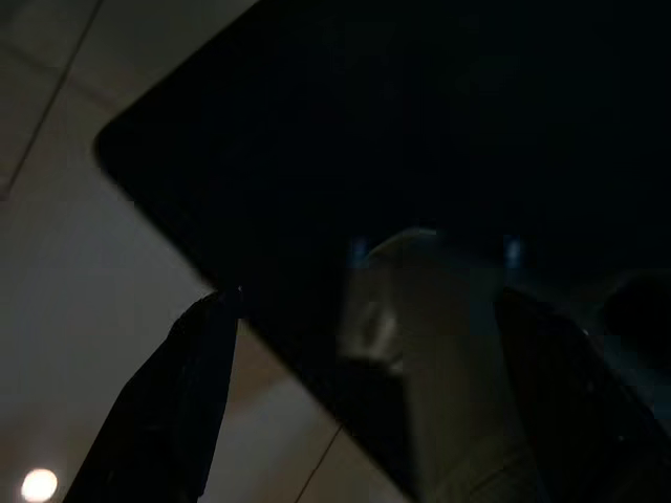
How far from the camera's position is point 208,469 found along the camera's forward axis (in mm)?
81

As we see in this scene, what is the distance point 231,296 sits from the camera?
0.103 metres

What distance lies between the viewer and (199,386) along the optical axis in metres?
0.077

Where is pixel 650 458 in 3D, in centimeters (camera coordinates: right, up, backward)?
(4.8, -3.1, -6.3)

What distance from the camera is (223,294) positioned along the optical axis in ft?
0.317

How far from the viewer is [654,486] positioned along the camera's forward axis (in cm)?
6.6

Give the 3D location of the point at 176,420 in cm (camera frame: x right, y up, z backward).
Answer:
(-2.6, -2.7, -6.7)

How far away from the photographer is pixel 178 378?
0.243 ft

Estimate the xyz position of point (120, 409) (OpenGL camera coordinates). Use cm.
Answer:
(-3.9, -2.8, -7.4)

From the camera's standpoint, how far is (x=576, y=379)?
7.5 centimetres

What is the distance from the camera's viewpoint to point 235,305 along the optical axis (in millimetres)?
108

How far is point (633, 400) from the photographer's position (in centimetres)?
7.1
